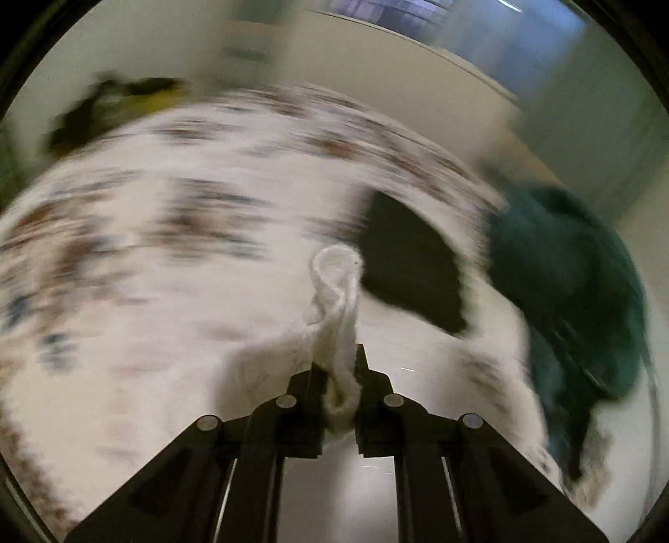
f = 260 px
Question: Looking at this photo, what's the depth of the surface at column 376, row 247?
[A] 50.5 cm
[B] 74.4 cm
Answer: A

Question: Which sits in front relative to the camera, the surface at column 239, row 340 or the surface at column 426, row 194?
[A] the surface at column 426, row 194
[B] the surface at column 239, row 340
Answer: B

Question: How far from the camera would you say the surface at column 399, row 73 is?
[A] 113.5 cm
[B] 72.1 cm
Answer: A

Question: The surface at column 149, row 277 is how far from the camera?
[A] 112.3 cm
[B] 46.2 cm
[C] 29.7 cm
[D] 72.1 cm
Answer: C

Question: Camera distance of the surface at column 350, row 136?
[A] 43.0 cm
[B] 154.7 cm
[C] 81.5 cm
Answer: C

